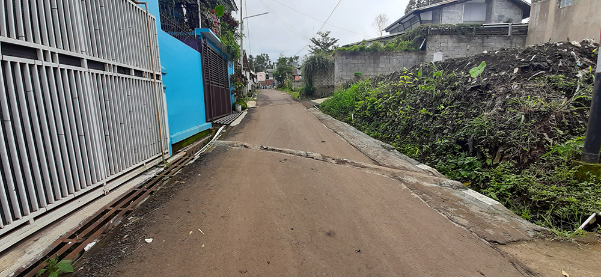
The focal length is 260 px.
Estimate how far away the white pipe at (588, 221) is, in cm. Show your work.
Opposite edges: (580, 230), (598, 213)
Physical size: about 25.9 cm
Size in the image = sqrt((598 - 580)^2 + (230 - 213)^2) = 25 px
Depth = focal length * physical size / size in the image = 260 * 25.9 / 25 = 269.4 cm
